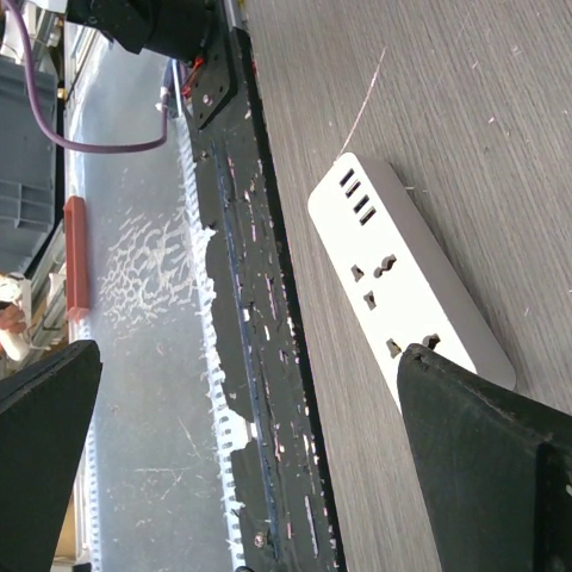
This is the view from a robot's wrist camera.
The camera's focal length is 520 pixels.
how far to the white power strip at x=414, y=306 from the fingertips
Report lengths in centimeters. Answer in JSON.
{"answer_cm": 13.5}
